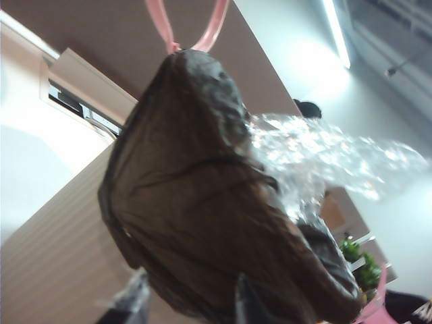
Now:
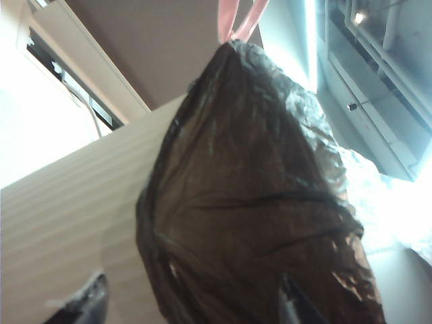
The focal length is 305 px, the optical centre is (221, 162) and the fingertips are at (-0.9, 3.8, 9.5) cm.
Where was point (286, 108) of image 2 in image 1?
[200, 97]
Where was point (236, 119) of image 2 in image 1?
[164, 115]
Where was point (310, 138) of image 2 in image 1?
[217, 116]
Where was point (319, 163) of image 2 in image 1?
[225, 134]
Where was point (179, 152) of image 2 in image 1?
[128, 149]
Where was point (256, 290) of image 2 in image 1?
[191, 238]
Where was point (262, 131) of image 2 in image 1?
[182, 119]
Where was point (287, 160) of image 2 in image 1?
[201, 136]
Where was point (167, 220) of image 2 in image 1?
[122, 199]
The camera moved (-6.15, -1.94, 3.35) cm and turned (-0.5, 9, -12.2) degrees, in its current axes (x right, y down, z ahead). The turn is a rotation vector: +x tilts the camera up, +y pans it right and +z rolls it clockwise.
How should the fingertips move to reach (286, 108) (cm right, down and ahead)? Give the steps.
Same point in image 1: (200, 97)
Lens distortion: small
Without the rotation = (200, 97) rotated by (0.5, -9, 12.2) degrees = (166, 85)
Parallax in x = 166 - 286 = -120 px
Pixels from centre = 166 - 221 = -55 px
Depth = (focal length · move right - pixels from centre · move ahead) / parallax = (305 · (-6.15) - (-55) · 3.35) / (-120) = (-1875.75 - (-184.25)) / (-120) = -1691.5 / (-120) = 14.1 cm
Right of the camera = (x - centre x) · depth / focal length = (286 - 221) · 14.1 / 305 = 3.0 cm
Down from the camera = (y - centre y) · depth / focal length = (108 - 162) · 14.1 / 305 = -2.5 cm
Offset = (right, down, depth) - fingertips = (3.0, -2.5, 14.1) - (-0.9, 3.8, 9.5) = (3.9, -6.3, 4.6) cm
If I closed now, would that point be between the fingertips? no
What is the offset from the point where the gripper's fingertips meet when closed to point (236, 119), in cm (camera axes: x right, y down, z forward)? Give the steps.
Same point in image 1: (164, 115)
Lens distortion: small
Without the rotation = (164, 115) rotated by (0.5, -9, 12.2) degrees = (125, 94)
Parallax in x = 125 - 236 = -111 px
Pixels from centre = 125 - 221 = -96 px
Depth = (focal length · move right - pixels from centre · move ahead) / parallax = (305 · (-6.15) - (-96) · 3.35) / (-111) = (-1875.75 - (-321.6)) / (-111) = -1554.15 / (-111) = 14.0 cm
Right of the camera = (x - centre x) · depth / focal length = (236 - 221) · 14.0 / 305 = 0.7 cm
Down from the camera = (y - centre y) · depth / focal length = (119 - 162) · 14.0 / 305 = -2.0 cm
Offset = (right, down, depth) - fingertips = (0.7, -2.0, 14.0) - (-0.9, 3.8, 9.5) = (1.6, -5.8, 4.5) cm
If I closed now, would that point be between the fingertips? no
